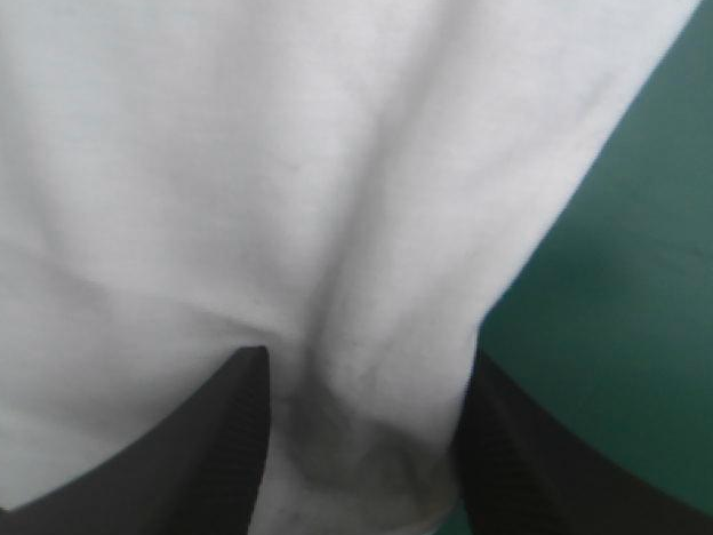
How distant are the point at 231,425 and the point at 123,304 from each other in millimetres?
41

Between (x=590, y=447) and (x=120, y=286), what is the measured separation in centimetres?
9.0

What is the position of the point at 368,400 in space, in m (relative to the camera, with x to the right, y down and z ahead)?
(0.002, 0.025, 0.109)

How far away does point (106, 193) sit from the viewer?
107mm

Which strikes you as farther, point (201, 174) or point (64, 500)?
point (201, 174)

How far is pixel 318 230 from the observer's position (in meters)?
0.107

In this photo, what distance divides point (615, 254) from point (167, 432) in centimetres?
8.6

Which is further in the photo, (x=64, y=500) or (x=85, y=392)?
(x=85, y=392)

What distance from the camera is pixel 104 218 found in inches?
4.29

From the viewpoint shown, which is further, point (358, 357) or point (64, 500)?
point (358, 357)

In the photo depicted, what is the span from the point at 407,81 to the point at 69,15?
59mm

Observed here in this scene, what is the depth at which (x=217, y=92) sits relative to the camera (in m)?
0.100

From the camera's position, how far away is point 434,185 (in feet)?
0.314

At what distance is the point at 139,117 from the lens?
4.03 inches

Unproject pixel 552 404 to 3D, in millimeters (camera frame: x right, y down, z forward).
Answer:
(41, 29, 121)

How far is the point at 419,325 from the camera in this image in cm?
10.5

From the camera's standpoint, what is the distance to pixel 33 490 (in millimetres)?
139

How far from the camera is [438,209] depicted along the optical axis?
0.318 feet

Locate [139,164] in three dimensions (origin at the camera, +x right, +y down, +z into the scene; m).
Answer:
(-0.041, -0.019, 0.106)

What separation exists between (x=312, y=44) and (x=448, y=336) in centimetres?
5.7
